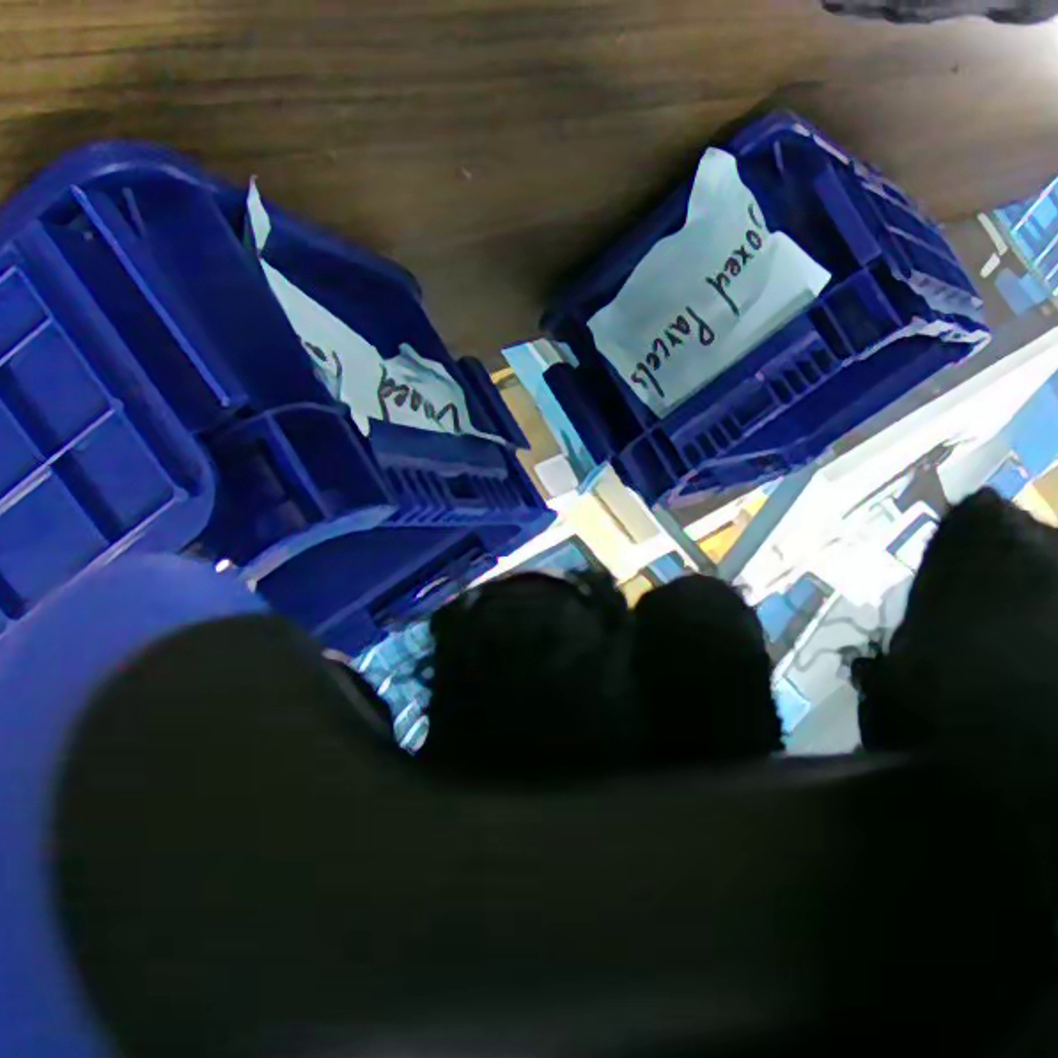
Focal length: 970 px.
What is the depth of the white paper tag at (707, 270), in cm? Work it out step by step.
Actual size ≈ 12.3 cm
Opposite edges: (605, 355), (766, 221)
Size in the image = √((766 - 605)² + (355 - 221)²) = 209 px
Distance = focal length × actual size / size in the image = 970 × 12.3 / 209 = 57.1 cm
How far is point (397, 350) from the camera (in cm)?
40.9
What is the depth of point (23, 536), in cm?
27.1
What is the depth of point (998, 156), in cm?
87.2
